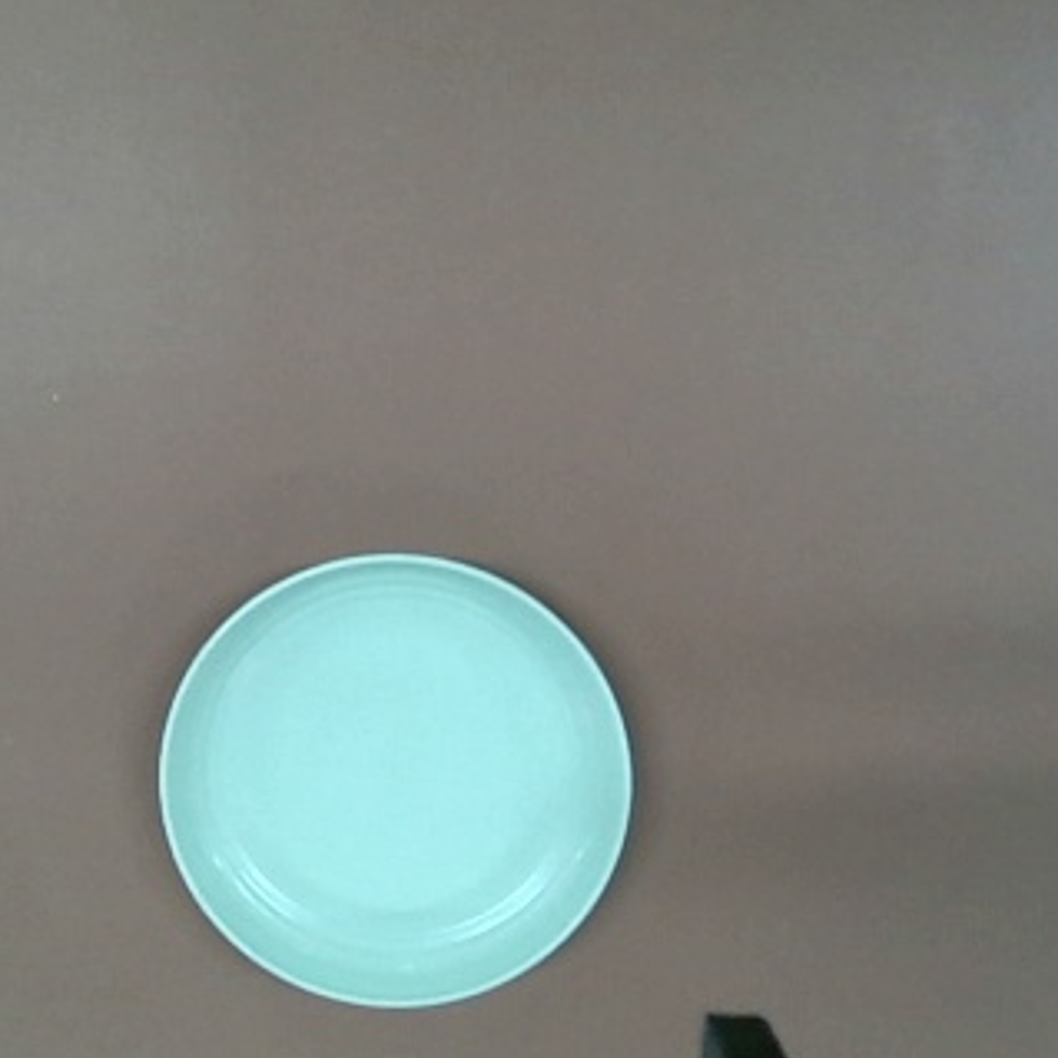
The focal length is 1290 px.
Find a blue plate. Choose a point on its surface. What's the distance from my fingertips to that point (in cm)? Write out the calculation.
Where the fingertips would meet: at (335, 1043), depth ≈ 16.4 cm
Blue plate: at (393, 751), depth ≈ 55.8 cm
Forward = object depth - fingertip depth = 55.8 - 16.4 = 39.4 cm
Right of the fingertips ≈ -0.1 cm
Down from the fingertips ≈ 1.6 cm
Distance = sqrt(forward^2 + right^2 + down^2) = sqrt(39.4^2 + (-0.1)^2 + 1.6^2) = 39.4 cm
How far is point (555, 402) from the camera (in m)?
0.538
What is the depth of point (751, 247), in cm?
52.5
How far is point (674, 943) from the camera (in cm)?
57.2
